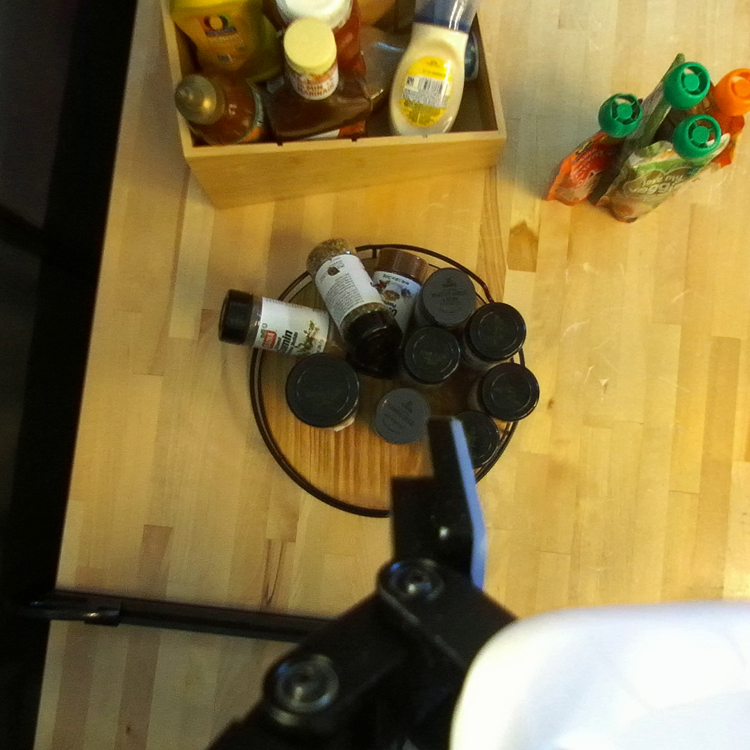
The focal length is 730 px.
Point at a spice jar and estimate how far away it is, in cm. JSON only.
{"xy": [360, 313], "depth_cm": 57.1}
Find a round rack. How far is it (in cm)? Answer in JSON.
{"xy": [342, 462], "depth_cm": 66.3}
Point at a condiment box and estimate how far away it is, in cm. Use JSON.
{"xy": [249, 173], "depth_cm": 62.3}
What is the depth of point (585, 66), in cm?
70.4
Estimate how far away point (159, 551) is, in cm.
67.3
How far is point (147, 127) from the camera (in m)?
0.702
